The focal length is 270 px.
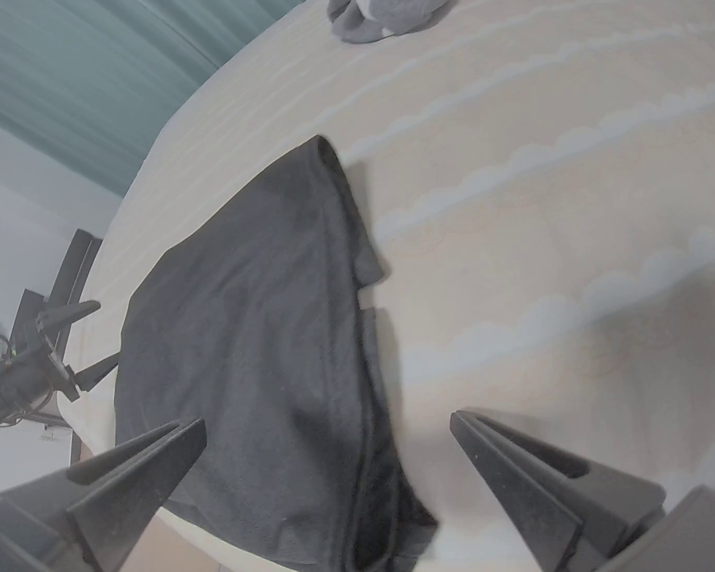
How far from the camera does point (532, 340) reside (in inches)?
3.76

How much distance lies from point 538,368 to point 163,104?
2.093 m

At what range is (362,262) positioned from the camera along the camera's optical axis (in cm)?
13.8

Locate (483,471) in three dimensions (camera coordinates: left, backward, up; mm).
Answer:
(-40, -71, -56)

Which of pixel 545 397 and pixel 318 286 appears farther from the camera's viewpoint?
pixel 318 286

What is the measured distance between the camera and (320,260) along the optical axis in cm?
14.4

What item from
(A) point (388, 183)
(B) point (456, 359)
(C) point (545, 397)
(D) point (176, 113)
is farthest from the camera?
(D) point (176, 113)

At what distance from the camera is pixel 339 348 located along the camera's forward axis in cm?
12.1

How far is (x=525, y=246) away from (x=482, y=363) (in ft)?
0.174

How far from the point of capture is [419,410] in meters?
0.106

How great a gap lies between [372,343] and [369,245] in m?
0.051

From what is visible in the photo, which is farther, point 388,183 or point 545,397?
point 388,183

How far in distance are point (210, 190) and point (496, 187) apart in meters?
0.313

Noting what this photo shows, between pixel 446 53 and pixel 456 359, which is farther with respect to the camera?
pixel 446 53

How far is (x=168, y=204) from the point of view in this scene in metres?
0.383

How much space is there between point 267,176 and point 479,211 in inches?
5.33

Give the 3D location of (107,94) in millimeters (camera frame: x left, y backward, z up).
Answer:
(1550, -1037, 1249)

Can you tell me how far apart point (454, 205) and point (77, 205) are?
2.797m

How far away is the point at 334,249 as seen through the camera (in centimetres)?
14.2

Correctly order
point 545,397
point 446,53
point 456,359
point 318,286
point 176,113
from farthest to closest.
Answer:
point 176,113
point 446,53
point 318,286
point 456,359
point 545,397

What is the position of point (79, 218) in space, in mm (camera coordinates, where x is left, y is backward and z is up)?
(2288, -1503, 578)

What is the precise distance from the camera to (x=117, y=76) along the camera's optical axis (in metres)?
0.963

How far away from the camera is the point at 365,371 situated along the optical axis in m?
0.117
